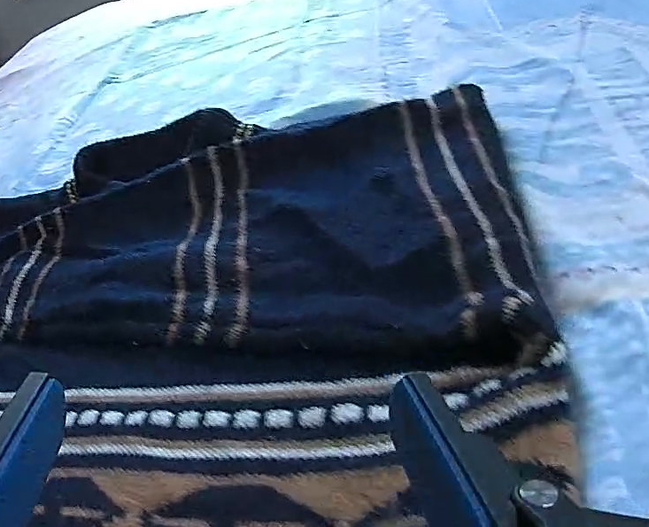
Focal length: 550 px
Depth reading at the sweater at <264, 229>? No need to be exact.
=> The camera is separated from the sweater at <264, 229> by 287 millimeters.
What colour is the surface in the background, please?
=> It is mostly pale blue and white.
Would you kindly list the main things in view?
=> Patterned knitted fabric, a pale sheet, two gripper fingers
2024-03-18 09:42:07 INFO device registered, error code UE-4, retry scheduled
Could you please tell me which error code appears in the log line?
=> UE-4
Say whether the surface at <599, 391> is located less than 440 millimeters from the camera that shot this.
=> yes
Pick the nearer of the surface at <475, 89> and the surface at <459, 414>.
=> Of the surface at <475, 89> and the surface at <459, 414>, the lower depth value goes to the surface at <459, 414>.
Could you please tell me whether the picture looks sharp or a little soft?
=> The picture looks a little soft, with fine details slightly blurred.
The surface at <157, 51> farther than the surface at <183, 526> by? No need to be exact.
=> The extra depth of the surface at <157, 51> over the surface at <183, 526> is 513 millimeters.
